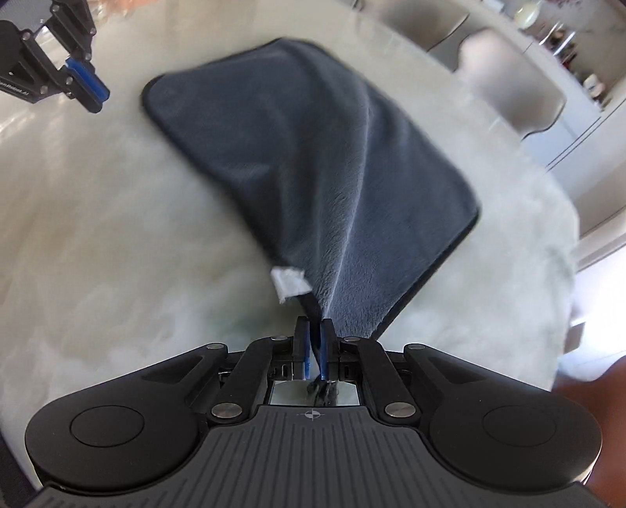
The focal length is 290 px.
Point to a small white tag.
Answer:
(288, 283)

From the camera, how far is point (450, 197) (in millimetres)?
297

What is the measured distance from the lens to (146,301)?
17.2 cm

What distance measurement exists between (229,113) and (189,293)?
0.587ft

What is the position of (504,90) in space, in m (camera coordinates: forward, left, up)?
(0.780, -0.705, 0.624)

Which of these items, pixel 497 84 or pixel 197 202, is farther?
pixel 497 84

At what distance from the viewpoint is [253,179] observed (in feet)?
0.748

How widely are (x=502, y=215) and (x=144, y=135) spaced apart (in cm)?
42.5

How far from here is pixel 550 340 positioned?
0.888ft

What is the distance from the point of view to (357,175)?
252mm

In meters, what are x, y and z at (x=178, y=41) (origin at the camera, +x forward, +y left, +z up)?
(0.295, 0.192, 0.309)

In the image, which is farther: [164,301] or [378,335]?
[378,335]

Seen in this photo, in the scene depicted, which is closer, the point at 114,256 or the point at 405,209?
the point at 114,256

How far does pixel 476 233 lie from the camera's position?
29.1cm

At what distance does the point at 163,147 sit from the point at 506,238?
15.39 inches

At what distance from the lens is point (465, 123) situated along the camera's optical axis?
0.402 metres

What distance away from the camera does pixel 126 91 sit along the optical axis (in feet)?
0.771

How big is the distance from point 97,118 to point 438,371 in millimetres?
341
